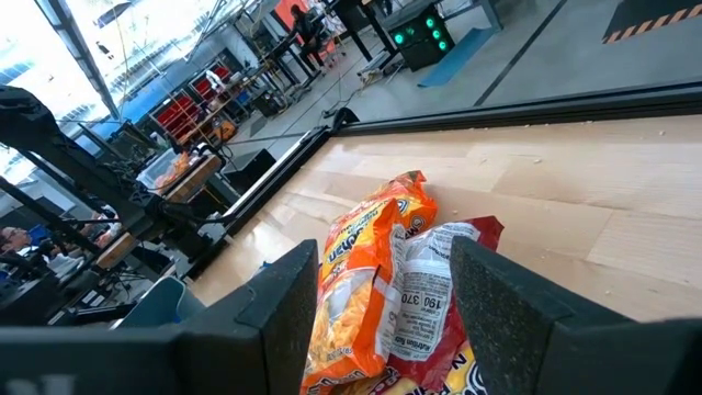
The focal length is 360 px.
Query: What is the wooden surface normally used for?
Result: working or placing things on
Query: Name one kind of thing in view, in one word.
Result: packets
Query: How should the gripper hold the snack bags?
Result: gently, without crushing the contents
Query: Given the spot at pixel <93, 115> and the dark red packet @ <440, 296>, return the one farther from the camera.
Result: The spot at pixel <93, 115>.
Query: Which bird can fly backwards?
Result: the hummingbird
